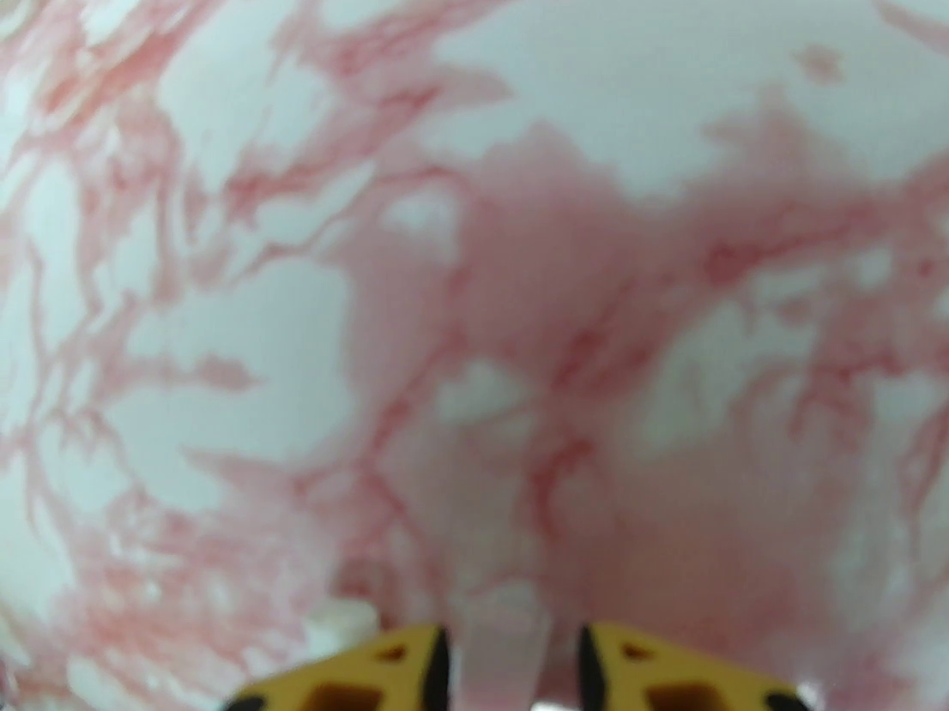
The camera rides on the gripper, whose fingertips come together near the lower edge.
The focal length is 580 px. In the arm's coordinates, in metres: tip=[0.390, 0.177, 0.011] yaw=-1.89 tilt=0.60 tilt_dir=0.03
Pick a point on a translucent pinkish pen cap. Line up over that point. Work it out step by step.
Translucent pinkish pen cap: pixel (499, 686)
Going straight down, the gripper lands at: (539, 637)
Offset right in the image ≈ -0.009 m
Offset up in the image ≈ -0.012 m
Image right, in the arm's axes = (cos(yaw), sin(yaw)) = (cos(-1.89), sin(-1.89)) = (-0.314, -0.949)
Image up, in the arm's axes = (-sin(yaw), cos(yaw)) = (0.949, -0.314)
Move = offset right × image right + offset up × image up = -0.009 × (-0.314, -0.949) + (-0.012) × (0.949, -0.314) = (-0.009, 0.012) m
Goal = tip + move = (0.390, 0.177) + (-0.009, 0.012) = (0.381, 0.189) m
Distance to move = √((-0.009)² + 0.012²) = 0.015 m
Lined up already (within 0.02 m)? 0.015 < 0.02, so yes
